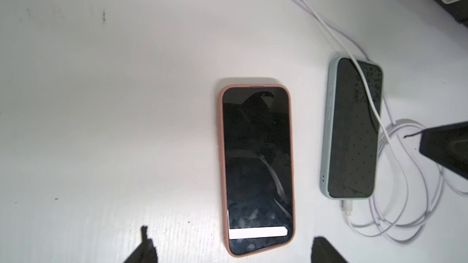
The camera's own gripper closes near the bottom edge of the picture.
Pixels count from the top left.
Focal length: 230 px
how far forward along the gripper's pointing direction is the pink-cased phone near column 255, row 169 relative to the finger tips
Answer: Approx. 4.3 inches.
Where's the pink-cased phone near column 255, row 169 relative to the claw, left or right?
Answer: Right.
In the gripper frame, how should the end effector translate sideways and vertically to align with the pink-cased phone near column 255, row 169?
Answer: Right 0.8 inches, then down 1.8 inches.
